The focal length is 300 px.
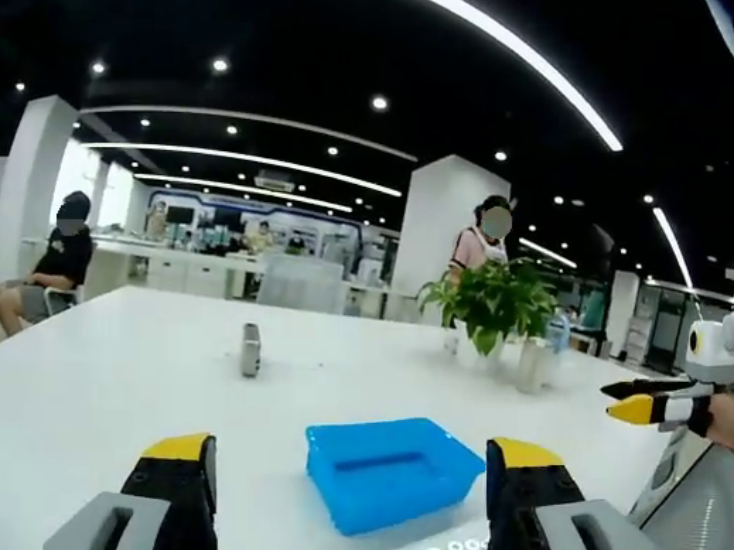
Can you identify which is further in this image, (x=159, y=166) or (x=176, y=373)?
(x=159, y=166)

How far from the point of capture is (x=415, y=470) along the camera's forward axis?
0.993ft

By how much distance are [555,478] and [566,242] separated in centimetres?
584.1

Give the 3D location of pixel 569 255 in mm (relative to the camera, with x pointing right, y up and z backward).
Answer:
(3624, 413, -4457)

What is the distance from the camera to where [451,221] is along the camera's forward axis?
317.2 cm

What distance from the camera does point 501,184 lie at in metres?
3.39

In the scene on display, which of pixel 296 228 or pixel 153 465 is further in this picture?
pixel 296 228

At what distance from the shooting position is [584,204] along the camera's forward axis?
11.201ft

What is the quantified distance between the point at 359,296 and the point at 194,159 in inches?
161.07

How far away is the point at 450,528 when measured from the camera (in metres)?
0.21

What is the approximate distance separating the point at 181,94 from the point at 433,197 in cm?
335.0

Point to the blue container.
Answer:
[391,468]

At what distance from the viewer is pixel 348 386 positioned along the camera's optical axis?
1.755 ft

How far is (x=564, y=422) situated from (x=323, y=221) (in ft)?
16.99

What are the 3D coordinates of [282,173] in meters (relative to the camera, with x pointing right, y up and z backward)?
(-1.513, 1.864, -5.035)

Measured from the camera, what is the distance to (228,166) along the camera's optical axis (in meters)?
4.90

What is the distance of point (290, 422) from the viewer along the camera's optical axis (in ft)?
1.21

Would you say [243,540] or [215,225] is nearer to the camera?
[243,540]
